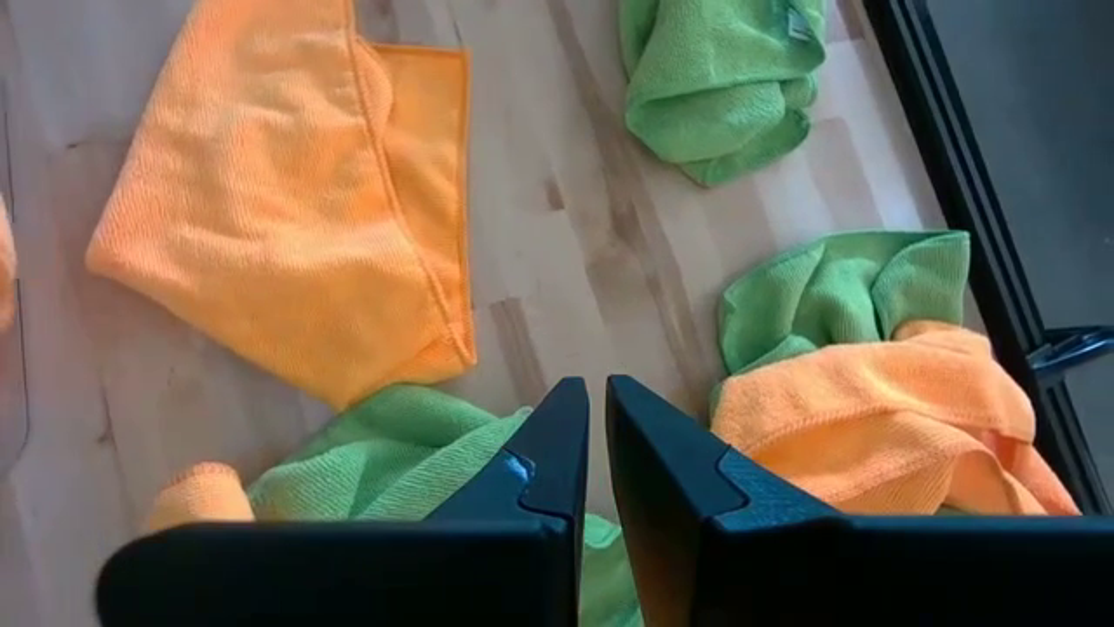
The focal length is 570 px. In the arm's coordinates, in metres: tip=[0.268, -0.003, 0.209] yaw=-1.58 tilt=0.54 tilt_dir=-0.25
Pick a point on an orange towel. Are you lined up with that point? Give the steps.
Orange towel: pixel (281, 227)
Where the gripper would land: (517, 405)
Gap right in the picture ~ -0.126 m
Gap up in the picture ~ 0.090 m
Picture right, in the arm's axes = (cos(yaw), sin(yaw)) = (cos(-1.58), sin(-1.58)) = (-0.009, -1.000)
Picture up, in the arm's axes = (-sin(yaw), cos(yaw)) = (1.000, -0.009)
Move = gap right * picture right + gap up * picture up = -0.126 * (-0.009, -1.000) + 0.090 * (1.000, -0.009) = (0.091, 0.125) m
Target = tip + move = (0.268, -0.003) + (0.091, 0.125) = (0.359, 0.122) m
Distance to move = sqrt(0.091**2 + 0.125**2) = 0.155 m
Lined up (within 0.02 m)? 0.155 >= 0.02, so no
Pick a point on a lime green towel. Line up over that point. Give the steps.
Lime green towel: pixel (860, 281)
Where the gripper would land: (517, 405)
Gap right in the picture ~ 0.224 m
Gap up in the picture ~ 0.081 m
Picture right, in the arm's axes = (cos(yaw), sin(yaw)) = (cos(-1.58), sin(-1.58)) = (-0.009, -1.000)
Picture up, in the arm's axes = (-sin(yaw), cos(yaw)) = (1.000, -0.009)
Move = gap right * picture right + gap up * picture up = 0.224 * (-0.009, -1.000) + 0.081 * (1.000, -0.009) = (0.079, -0.225) m
Target = tip + move = (0.268, -0.003) + (0.079, -0.225) = (0.347, -0.228) m
Distance to move = sqrt(0.079**2 + (-0.225)**2) = 0.238 m
Lined up before moving (within 0.02 m)? 0.238 >= 0.02, so no
